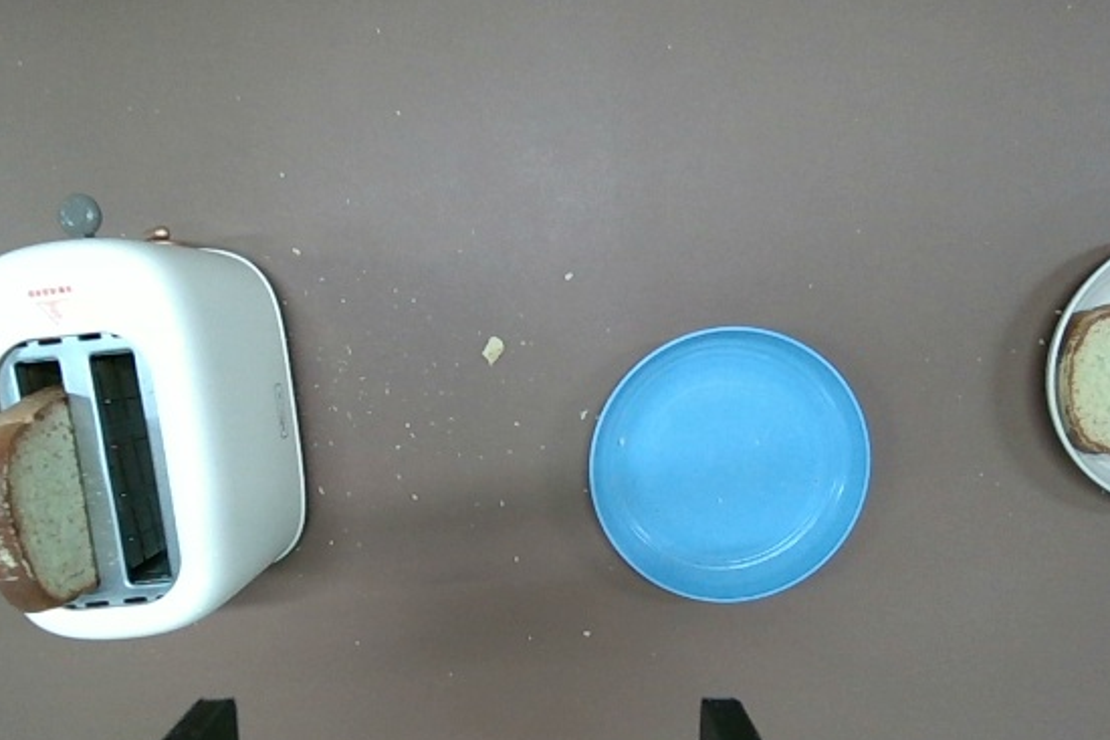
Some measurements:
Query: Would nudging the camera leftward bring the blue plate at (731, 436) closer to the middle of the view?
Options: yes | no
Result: no
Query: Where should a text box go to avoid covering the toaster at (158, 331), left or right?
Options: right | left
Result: right
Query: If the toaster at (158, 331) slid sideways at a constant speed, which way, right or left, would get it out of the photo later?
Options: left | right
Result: right
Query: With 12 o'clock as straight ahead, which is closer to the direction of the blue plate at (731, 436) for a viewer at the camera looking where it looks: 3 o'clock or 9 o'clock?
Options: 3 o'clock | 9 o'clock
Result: 3 o'clock
